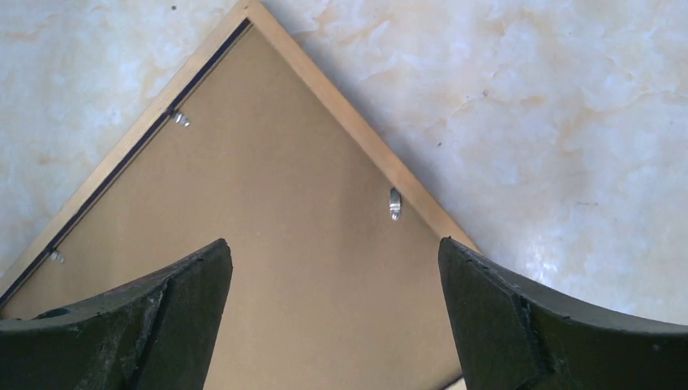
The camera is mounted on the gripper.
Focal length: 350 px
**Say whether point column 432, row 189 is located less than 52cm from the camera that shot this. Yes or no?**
Yes.

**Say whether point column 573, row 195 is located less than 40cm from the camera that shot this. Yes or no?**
Yes.

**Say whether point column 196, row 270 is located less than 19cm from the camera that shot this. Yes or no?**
Yes.

